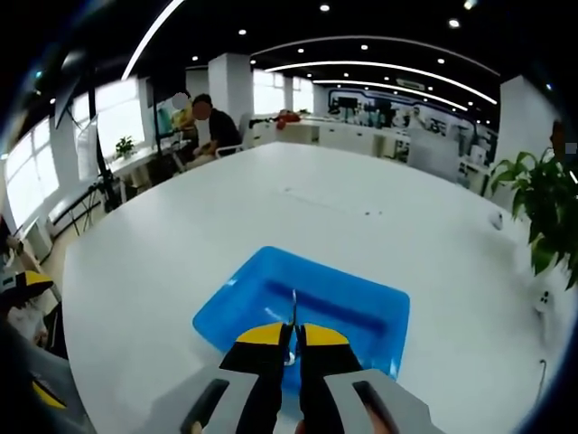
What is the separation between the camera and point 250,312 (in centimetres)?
19.8

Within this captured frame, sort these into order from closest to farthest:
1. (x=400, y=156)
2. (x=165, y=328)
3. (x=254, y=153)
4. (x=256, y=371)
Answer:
(x=256, y=371) → (x=165, y=328) → (x=254, y=153) → (x=400, y=156)

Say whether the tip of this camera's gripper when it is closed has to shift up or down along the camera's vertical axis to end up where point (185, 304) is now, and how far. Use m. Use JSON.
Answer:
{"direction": "down", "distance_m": 0.032}

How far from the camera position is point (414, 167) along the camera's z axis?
114.8 centimetres

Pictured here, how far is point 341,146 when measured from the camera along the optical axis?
7.764 ft

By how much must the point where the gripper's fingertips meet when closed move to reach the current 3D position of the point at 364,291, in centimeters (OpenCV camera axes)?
(6.9, -0.1, 4.9)

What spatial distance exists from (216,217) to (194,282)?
0.550 ft

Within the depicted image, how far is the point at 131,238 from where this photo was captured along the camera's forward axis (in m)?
0.313

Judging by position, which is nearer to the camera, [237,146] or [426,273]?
[426,273]

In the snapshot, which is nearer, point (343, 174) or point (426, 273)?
point (426, 273)

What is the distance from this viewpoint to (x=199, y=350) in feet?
0.513

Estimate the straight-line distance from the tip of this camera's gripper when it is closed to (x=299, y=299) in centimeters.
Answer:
8.8

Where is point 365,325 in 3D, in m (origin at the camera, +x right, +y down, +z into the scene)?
(0.081, 0.104, 0.179)

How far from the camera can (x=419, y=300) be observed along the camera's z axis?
0.656 ft

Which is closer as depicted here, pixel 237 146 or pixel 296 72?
pixel 237 146

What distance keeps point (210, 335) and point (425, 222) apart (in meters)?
0.438

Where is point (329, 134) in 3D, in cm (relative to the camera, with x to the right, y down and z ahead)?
(52.1, -133.4, 237.4)

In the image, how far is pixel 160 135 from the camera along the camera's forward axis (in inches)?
47.40

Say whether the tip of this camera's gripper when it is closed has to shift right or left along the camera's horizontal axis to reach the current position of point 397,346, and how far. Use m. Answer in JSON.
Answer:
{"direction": "right", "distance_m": 0.082}

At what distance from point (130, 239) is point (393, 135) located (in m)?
2.760

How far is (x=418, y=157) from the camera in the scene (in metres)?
1.112

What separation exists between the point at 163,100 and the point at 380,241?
1830 mm

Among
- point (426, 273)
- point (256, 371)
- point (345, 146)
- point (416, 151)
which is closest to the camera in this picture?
point (256, 371)

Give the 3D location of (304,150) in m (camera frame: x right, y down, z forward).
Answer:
(0.062, -0.374, 0.837)

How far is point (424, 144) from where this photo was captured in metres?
1.057

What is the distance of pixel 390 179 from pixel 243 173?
0.485 metres

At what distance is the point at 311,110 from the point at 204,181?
20.022 feet
